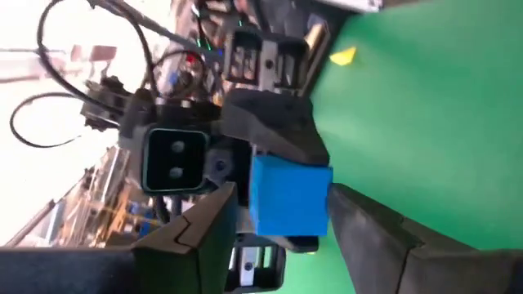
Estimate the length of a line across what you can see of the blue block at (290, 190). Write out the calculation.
Actual size: about 2.9 cm
Endpoints: (286, 235), (293, 162)
Size in pixels = sqrt((293 - 286)^2 + (235 - 162)^2) = 73 px
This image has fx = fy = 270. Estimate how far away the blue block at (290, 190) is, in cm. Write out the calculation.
Distance from the camera = focal length * actual size / size in pixels = 270 * 2.9 / 73 = 10.7 cm
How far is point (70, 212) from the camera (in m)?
4.317
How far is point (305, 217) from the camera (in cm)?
10.5
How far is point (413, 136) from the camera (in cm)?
29.7
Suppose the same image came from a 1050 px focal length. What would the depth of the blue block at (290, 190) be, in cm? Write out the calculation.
Distance from the camera = focal length * actual size / size in pixels = 1050 * 2.9 / 73 = 41.7 cm
